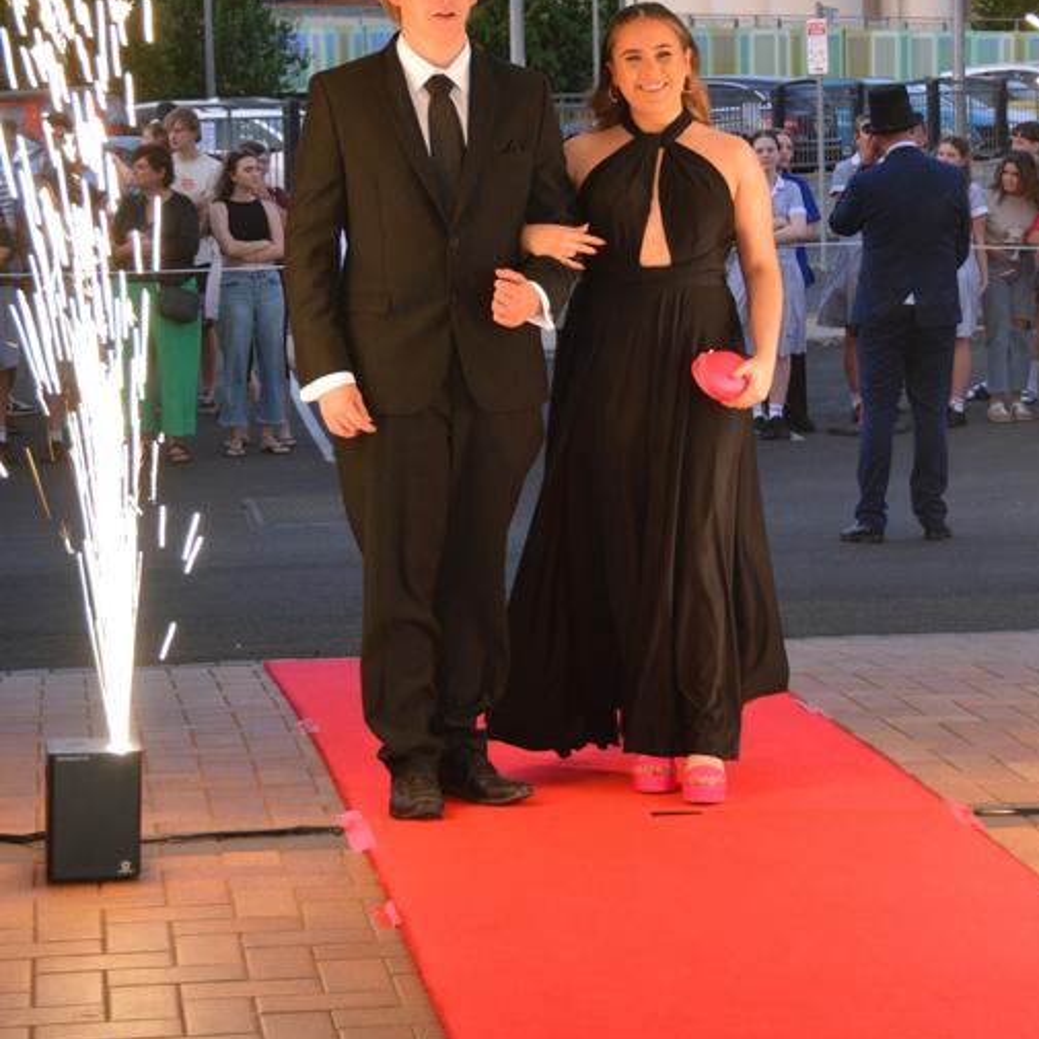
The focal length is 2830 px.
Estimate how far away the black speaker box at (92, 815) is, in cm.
660.5
